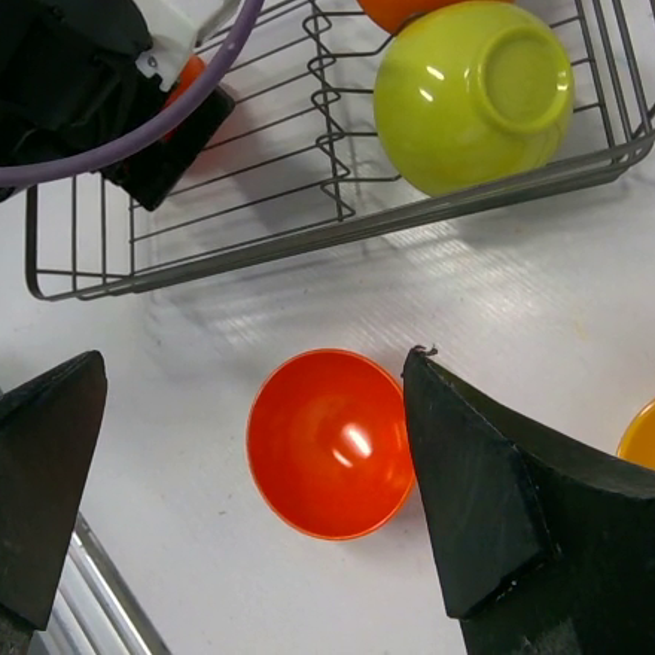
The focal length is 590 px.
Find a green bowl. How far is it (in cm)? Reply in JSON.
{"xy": [474, 96], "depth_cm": 27.8}
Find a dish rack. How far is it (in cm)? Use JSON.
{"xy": [295, 177], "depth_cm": 45.6}
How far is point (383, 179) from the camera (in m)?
0.414
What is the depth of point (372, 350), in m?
0.404
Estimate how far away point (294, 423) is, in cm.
39.0
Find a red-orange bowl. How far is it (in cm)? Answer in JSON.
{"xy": [328, 445], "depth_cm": 38.9}
